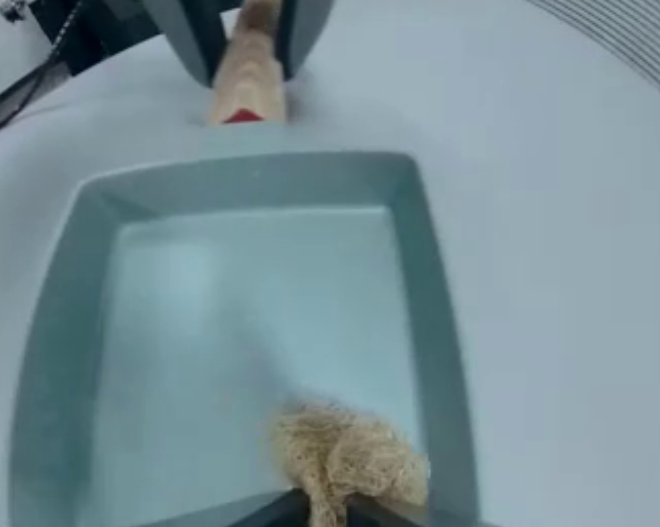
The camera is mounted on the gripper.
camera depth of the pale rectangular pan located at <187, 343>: 0.122 m.
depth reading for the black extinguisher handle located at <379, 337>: Black extinguisher handle not found.
